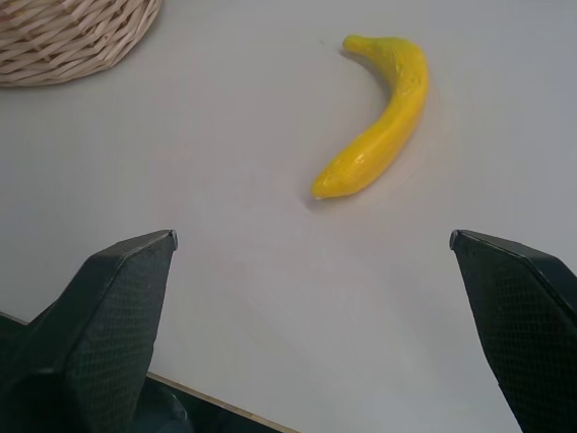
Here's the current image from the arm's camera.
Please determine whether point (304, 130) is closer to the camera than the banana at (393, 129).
no
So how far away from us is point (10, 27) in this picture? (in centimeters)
roughly 26.7 centimeters
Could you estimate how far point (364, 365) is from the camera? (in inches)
roughly 8.1 inches
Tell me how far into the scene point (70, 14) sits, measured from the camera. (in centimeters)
roughly 27.6 centimeters
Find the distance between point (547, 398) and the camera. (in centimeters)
roughly 6.6 centimeters
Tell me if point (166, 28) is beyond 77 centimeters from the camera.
no
